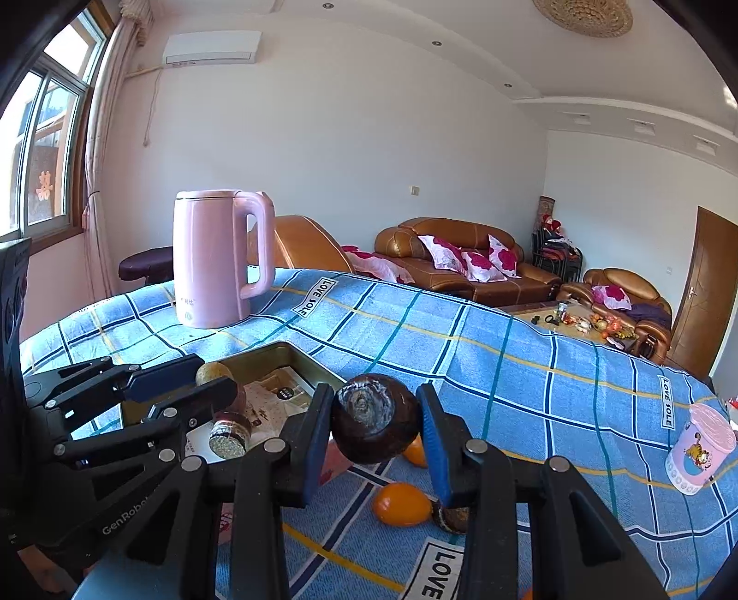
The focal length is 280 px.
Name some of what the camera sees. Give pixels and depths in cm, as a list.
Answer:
- dark brown round fruit (375, 418): 9.9 cm

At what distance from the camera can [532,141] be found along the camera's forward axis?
122.29 inches

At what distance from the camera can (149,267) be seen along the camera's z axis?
1335 mm

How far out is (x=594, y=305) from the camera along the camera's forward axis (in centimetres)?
232.4

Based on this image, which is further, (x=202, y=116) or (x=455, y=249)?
(x=455, y=249)

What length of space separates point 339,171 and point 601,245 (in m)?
3.55

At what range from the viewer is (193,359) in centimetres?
15.2

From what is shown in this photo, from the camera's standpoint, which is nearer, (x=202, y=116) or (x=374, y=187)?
(x=202, y=116)

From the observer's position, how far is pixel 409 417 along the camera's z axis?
9.9cm

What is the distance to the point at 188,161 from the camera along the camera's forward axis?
1.60 meters

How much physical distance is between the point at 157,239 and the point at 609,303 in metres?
4.32

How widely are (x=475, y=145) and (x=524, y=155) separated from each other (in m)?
1.08

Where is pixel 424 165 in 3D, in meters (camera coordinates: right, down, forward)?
(0.534, -1.557, 2.567)

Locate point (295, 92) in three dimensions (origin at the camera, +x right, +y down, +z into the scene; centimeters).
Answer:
(-64.3, -188.5, 174.5)

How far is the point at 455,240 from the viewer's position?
106.02 inches

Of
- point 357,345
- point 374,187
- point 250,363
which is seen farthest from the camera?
point 374,187

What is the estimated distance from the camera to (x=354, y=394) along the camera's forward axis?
0.11 metres

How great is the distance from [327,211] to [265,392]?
2.30 m
